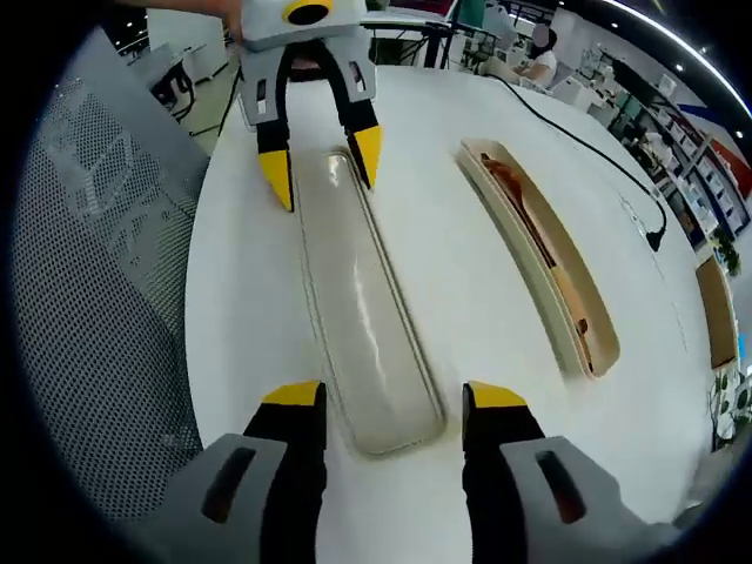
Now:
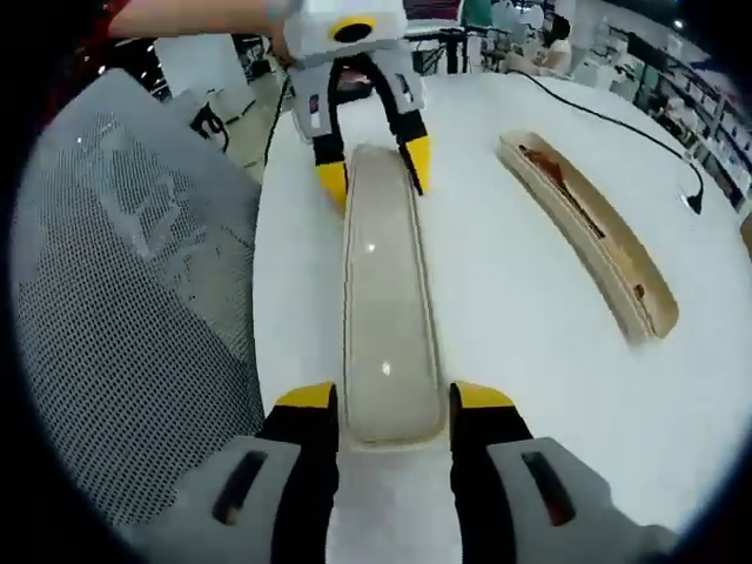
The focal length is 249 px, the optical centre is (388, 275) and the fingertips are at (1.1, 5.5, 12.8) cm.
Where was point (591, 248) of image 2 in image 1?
[539, 274]
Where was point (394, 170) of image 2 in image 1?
[342, 162]
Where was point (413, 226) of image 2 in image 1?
[368, 220]
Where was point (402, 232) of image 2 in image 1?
[356, 225]
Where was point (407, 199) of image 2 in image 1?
[357, 192]
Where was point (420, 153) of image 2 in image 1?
[369, 145]
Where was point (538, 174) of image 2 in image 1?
[495, 187]
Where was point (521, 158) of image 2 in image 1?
[480, 166]
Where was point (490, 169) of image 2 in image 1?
[446, 173]
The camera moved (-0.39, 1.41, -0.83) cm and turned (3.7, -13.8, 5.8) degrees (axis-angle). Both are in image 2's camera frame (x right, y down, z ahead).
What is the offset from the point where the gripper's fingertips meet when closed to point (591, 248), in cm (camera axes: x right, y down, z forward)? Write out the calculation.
In image 1: (539, 274)
Lens distortion: too large to triangulate
Depth ~ 13.4 cm
Right of the camera ~ 14.6 cm
Down from the camera ~ -1.9 cm
Offset = (right, down, depth) - fingertips = (14.6, -1.9, 13.4) - (1.1, 5.5, 12.8) = (13.5, -7.4, 0.6) cm
Would closing now pinch that exact spot? no
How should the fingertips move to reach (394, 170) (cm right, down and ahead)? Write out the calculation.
In image 1: (342, 162)
Lens distortion: too large to triangulate
Depth ~ 19.4 cm
Right of the camera ~ 0.5 cm
Down from the camera ~ -8.7 cm
Offset = (right, down, depth) - fingertips = (0.5, -8.7, 19.4) - (1.1, 5.5, 12.8) = (-0.6, -14.2, 6.6) cm
Would closing now pinch that exact spot? no
